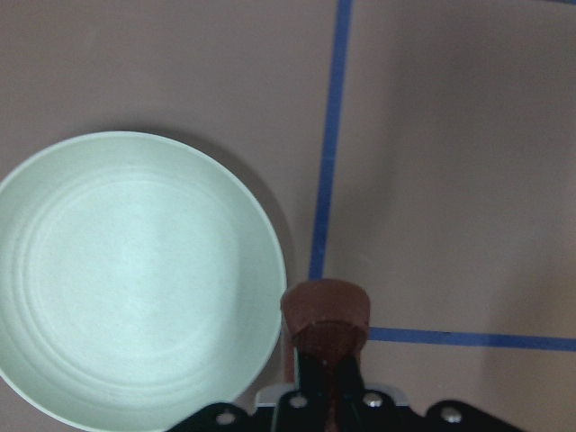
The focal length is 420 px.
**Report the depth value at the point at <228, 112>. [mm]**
274

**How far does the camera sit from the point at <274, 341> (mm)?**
269

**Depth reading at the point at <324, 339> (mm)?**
136

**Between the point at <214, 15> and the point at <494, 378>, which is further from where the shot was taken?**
point at <494, 378>

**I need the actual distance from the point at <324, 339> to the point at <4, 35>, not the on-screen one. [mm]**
279

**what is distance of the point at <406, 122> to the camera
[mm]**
279

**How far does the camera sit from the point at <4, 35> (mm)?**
263

